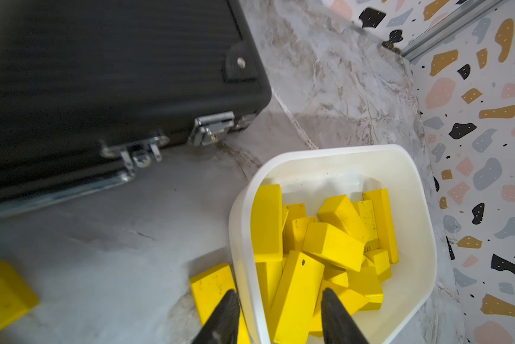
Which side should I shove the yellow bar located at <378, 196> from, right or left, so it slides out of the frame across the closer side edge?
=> left
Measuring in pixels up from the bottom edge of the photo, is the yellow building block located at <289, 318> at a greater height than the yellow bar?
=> no
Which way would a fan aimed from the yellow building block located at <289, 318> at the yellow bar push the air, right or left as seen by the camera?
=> right
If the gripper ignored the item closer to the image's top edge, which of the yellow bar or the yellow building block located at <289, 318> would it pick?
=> the yellow building block
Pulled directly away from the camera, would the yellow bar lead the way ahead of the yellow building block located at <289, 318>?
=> yes
